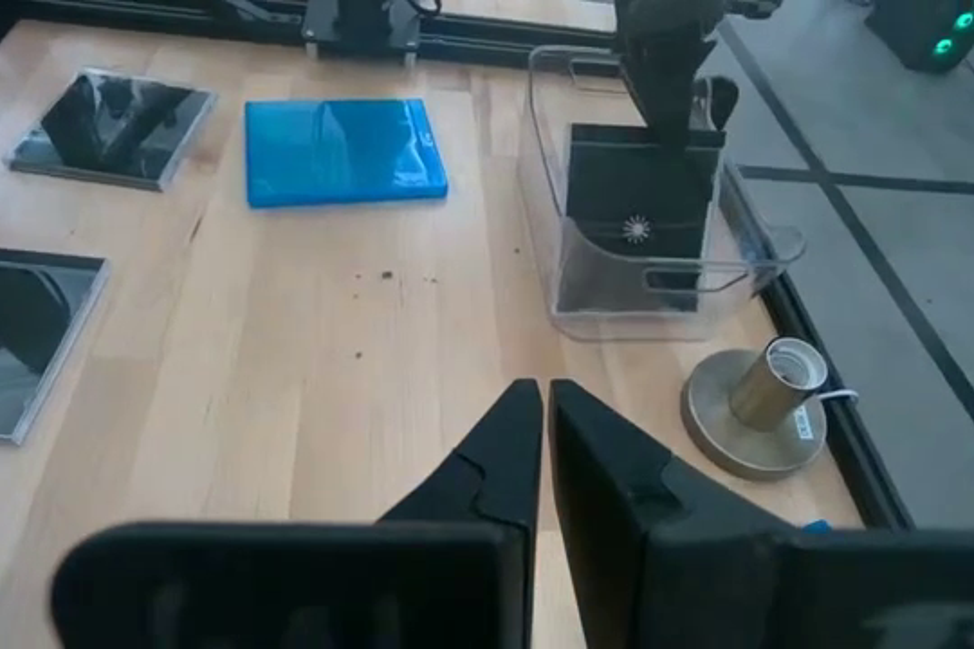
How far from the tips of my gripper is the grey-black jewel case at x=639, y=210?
35 centimeters
